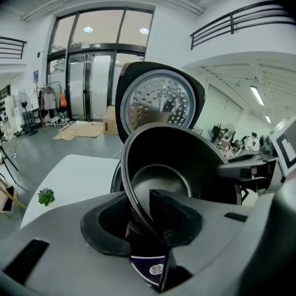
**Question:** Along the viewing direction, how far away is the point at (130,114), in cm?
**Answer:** 22.4 centimeters

